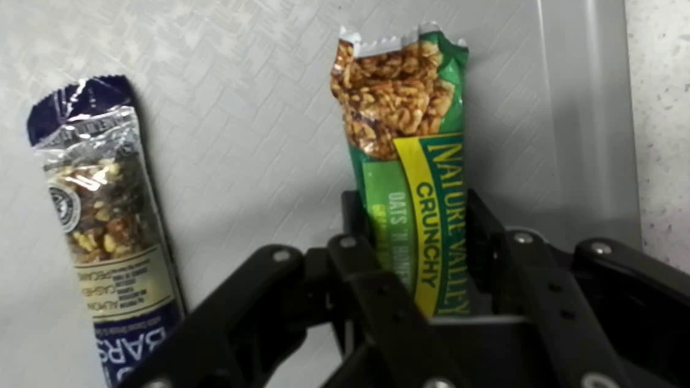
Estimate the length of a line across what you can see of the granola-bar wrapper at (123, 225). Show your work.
Physical span ≈ 3.4 cm
Opposite edges: (67, 243), (157, 215)
Span in the image = √((157 - 67)² + (243 - 215)²) = 94 px
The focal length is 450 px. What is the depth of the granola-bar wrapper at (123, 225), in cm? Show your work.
Distance from the camera = focal length × physical span / span in the image = 450 × 3.4 / 94 = 16.3 cm
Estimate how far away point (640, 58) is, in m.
0.16
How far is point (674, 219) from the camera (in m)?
0.17
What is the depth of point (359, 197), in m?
0.16
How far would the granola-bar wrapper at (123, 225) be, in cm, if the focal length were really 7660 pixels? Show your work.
Distance from the camera = focal length × physical span / span in the image = 7660 × 3.4 / 94 = 277.1 cm
